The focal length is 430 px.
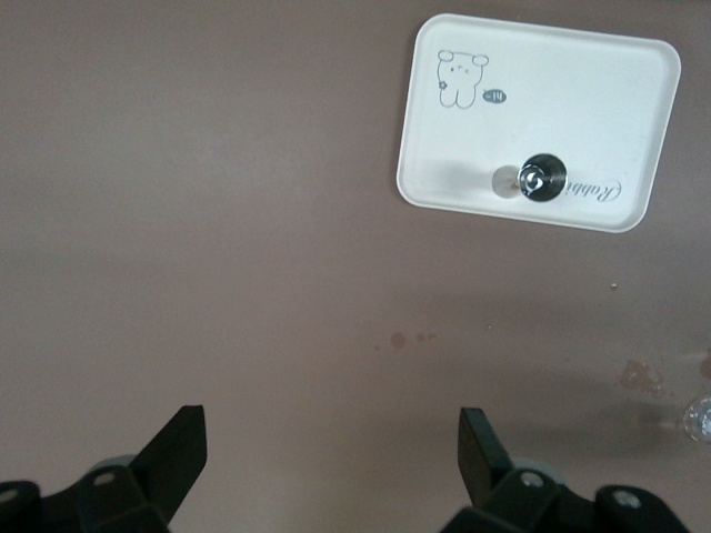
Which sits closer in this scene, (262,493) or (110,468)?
(110,468)

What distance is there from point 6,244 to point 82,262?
0.103 metres

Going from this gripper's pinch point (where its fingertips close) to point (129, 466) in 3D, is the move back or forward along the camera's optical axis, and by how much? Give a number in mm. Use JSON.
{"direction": "back", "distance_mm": 48}

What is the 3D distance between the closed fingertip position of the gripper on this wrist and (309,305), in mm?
406

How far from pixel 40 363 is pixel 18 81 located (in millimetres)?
369

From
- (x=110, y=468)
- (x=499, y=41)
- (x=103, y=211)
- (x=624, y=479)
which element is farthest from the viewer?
(x=624, y=479)

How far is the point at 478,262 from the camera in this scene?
55.0 centimetres

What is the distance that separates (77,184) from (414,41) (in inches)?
18.05

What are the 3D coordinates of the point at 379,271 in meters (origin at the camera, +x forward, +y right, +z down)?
(0.556, 0.026, 0.000)

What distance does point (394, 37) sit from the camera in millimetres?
505

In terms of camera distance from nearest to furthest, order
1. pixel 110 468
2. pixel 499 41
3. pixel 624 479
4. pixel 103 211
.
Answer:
1. pixel 110 468
2. pixel 499 41
3. pixel 103 211
4. pixel 624 479

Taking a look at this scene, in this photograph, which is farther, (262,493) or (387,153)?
(262,493)

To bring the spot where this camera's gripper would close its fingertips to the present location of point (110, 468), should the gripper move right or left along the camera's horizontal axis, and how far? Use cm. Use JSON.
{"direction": "left", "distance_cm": 5.4}

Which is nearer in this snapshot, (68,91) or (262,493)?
(68,91)

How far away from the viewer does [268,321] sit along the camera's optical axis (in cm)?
57.2

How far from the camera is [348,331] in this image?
57.1cm

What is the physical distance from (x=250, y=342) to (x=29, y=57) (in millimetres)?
443

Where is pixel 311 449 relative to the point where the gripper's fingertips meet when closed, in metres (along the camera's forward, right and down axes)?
(0.439, -0.056, 0.188)

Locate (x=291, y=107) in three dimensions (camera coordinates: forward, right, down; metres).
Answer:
(0.523, -0.082, -0.200)

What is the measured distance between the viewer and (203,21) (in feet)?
1.669

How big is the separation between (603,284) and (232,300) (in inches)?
18.95

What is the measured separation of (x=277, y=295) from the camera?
0.565 metres

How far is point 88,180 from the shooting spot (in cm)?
54.6

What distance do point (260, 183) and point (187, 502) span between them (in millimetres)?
473

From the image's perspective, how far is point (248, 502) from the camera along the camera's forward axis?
2.038 feet

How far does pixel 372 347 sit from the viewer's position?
57.4 centimetres

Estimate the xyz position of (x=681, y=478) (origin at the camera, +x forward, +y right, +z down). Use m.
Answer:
(0.593, 0.447, 0.287)
